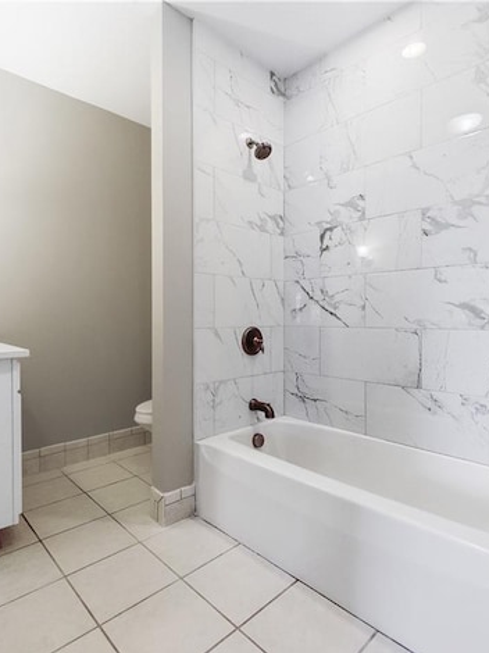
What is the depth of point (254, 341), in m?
2.109
